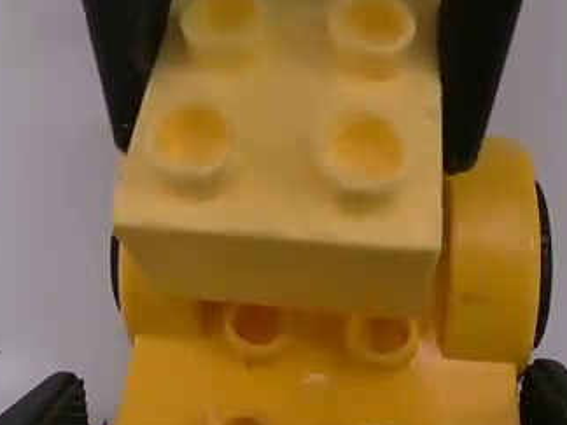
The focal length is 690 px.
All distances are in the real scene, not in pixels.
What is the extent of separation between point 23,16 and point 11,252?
0.064m

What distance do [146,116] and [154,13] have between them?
0.51 inches

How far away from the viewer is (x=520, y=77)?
142 millimetres

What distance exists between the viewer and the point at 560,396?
8.2 cm

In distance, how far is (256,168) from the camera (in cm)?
6.9

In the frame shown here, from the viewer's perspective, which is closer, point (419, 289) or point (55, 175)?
point (419, 289)

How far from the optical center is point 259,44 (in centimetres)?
7.5

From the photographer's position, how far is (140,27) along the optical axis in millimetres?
74

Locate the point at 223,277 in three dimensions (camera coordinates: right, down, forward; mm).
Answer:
(-6, 7, 74)

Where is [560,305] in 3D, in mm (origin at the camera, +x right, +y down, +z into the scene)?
(47, 16, 116)

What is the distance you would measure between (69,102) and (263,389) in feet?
0.286

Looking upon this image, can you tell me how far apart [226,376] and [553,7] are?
0.116 m

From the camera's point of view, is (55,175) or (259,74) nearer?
(259,74)

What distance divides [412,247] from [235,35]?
0.030 meters

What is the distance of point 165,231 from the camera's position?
6.7 cm

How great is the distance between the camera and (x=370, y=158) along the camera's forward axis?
2.70 inches

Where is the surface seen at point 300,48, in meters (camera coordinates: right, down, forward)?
(0.002, -0.018, 0.075)

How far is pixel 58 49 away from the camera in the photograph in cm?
15.4

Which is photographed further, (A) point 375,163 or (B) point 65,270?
(B) point 65,270

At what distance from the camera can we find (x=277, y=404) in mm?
85

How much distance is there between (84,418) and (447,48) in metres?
0.067
